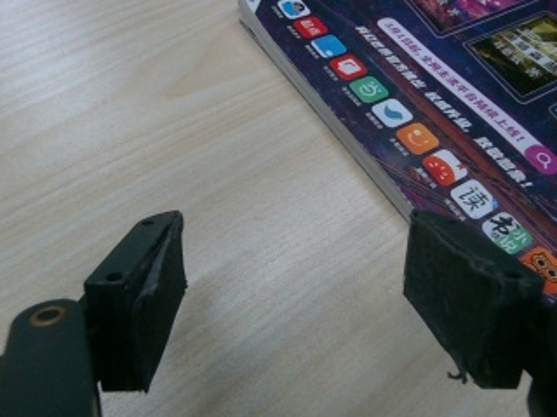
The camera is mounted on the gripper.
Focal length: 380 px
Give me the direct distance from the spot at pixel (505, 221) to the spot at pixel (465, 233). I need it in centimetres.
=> 5.8
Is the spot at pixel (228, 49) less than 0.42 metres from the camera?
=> Yes.
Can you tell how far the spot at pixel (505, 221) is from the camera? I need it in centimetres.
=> 12.9
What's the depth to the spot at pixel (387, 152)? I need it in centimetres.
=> 14.1
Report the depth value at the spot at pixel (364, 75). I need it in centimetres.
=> 16.0
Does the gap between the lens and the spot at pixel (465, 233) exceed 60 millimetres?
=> Yes.
